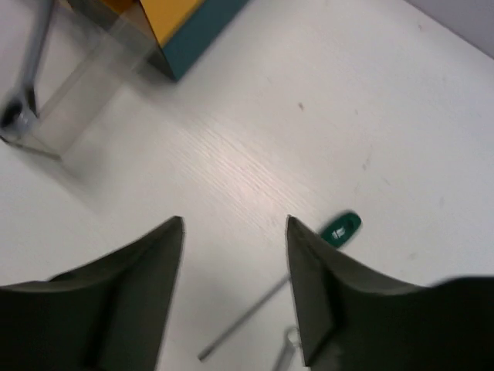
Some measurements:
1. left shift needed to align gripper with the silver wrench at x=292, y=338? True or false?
false
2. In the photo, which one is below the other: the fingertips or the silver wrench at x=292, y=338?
In the photo, the silver wrench at x=292, y=338 is below the fingertips.
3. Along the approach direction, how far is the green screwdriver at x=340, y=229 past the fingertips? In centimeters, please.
About 10.3cm along the axis.
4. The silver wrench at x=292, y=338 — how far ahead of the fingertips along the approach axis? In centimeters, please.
Approximately 0.7cm.
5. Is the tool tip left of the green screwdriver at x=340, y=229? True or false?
true
